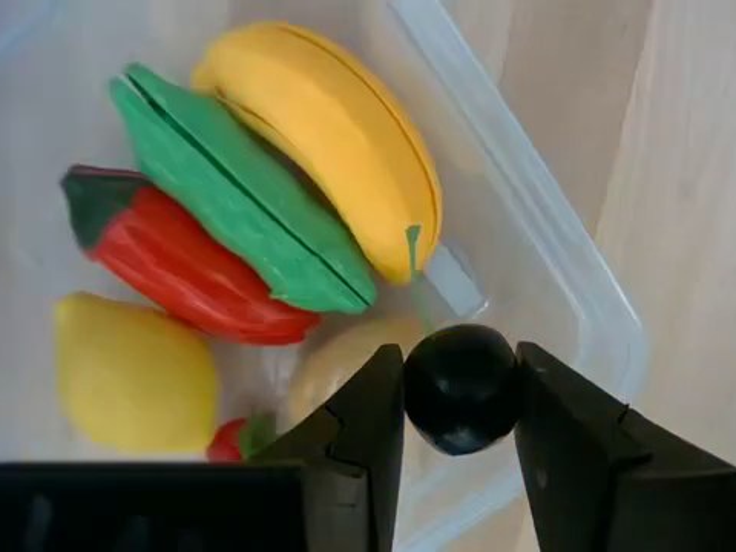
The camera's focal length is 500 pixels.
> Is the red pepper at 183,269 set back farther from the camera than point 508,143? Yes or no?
no
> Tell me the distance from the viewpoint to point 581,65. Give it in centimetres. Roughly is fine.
17cm
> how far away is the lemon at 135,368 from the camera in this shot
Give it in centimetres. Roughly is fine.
15cm
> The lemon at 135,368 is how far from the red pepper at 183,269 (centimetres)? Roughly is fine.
3cm
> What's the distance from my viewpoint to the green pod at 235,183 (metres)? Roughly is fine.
0.15m
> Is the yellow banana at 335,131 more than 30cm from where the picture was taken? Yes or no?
no
